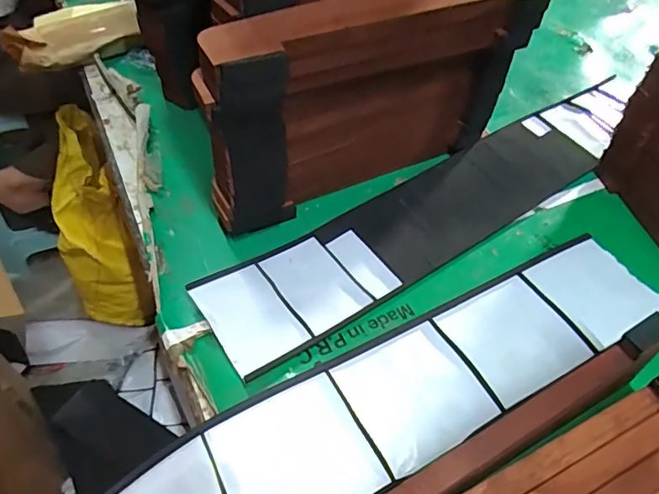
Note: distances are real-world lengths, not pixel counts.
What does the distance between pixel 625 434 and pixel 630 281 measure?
0.675 feet

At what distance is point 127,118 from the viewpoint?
23.49 inches

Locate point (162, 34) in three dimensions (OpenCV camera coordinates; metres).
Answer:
(-0.186, -0.237, 0.556)

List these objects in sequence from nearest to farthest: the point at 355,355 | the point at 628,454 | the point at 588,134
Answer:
the point at 628,454 → the point at 355,355 → the point at 588,134

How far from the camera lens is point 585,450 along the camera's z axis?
28.8 centimetres

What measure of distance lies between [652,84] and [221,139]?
396 mm

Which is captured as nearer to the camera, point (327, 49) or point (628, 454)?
point (628, 454)

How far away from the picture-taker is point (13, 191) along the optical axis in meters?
1.09

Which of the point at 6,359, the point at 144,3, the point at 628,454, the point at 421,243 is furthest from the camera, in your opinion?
the point at 6,359

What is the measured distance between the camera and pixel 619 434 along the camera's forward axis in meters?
0.29

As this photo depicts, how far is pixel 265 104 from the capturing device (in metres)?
0.38

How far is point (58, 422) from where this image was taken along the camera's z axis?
34.54 inches

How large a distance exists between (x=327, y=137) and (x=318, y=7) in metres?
0.11

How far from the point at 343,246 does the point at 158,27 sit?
324mm

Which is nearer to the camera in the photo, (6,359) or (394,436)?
(394,436)

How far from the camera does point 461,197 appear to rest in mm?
503

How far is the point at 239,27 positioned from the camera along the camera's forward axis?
36.3 cm

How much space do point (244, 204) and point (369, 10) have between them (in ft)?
0.63

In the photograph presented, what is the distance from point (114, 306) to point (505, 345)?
89.1cm

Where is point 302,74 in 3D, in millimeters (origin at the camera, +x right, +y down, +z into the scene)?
(-20, -129, 374)

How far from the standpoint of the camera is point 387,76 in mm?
428

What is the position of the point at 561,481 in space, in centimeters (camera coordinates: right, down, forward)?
(13.0, 13.1, 27.9)

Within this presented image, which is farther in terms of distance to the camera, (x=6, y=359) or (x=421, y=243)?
(x=6, y=359)
